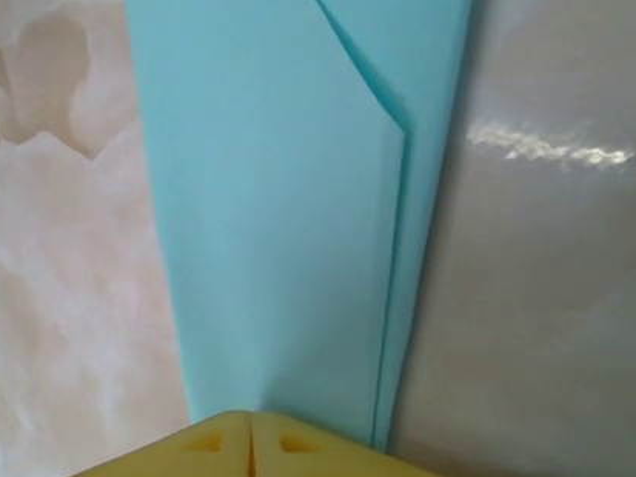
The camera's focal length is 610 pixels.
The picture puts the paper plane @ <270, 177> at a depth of 3 inches.
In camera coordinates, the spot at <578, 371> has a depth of 3 inches.
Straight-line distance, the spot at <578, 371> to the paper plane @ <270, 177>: 2 inches.
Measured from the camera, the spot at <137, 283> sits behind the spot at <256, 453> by 1 inch.
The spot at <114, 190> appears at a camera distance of 4 inches.
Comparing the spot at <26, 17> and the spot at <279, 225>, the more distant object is the spot at <26, 17>.
